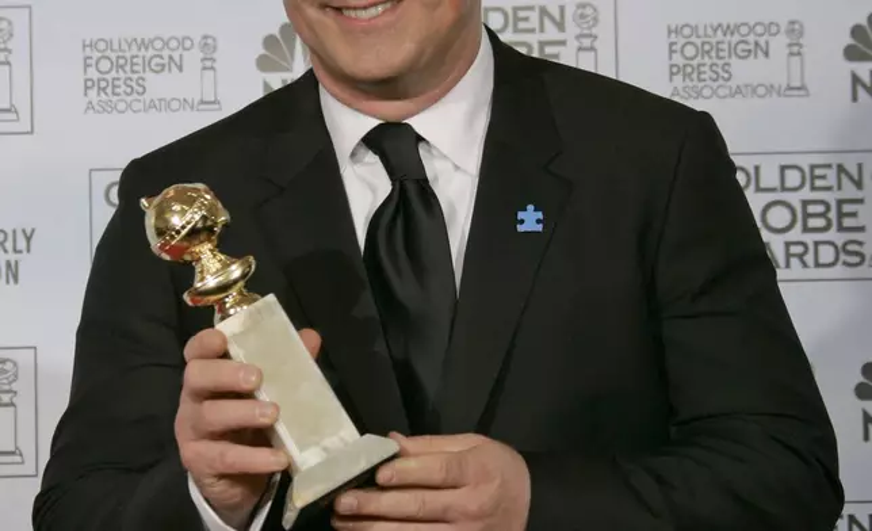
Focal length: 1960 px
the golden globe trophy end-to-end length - 0.25 m
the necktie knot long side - 0.06 m
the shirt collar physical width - 0.14 m
